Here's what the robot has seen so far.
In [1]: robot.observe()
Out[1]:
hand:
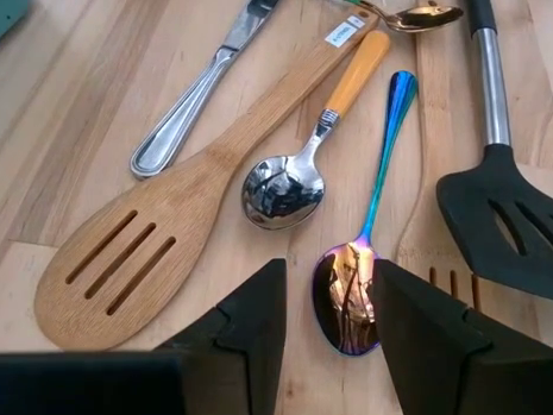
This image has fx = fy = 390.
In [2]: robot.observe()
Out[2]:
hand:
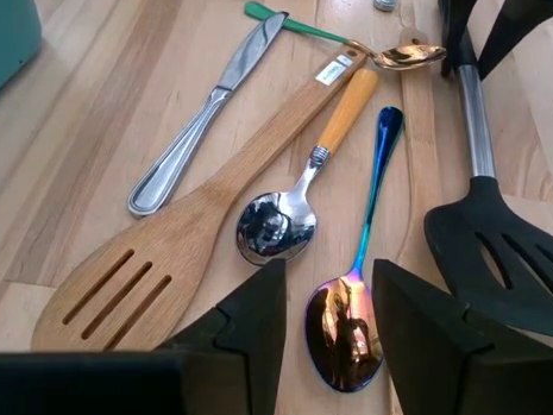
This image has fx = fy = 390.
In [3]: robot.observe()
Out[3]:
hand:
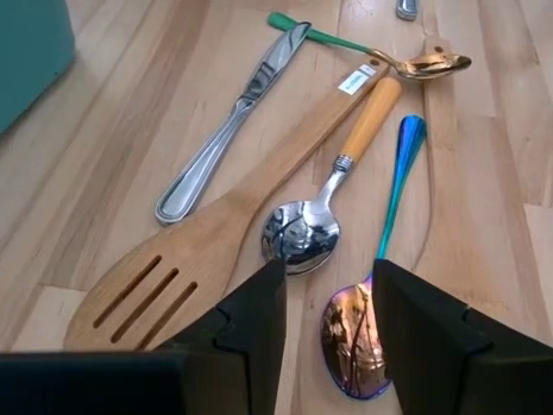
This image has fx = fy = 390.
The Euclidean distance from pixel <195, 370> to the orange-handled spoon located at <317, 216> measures 18.1 cm.
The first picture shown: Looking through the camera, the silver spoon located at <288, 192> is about 19.4 cm away.
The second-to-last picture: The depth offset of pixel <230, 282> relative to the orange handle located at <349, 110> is -6.6 cm.
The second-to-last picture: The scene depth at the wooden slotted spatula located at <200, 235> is 20.6 cm.
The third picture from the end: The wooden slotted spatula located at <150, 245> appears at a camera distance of 18.6 cm.
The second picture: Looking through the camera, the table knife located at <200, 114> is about 25.8 cm away.
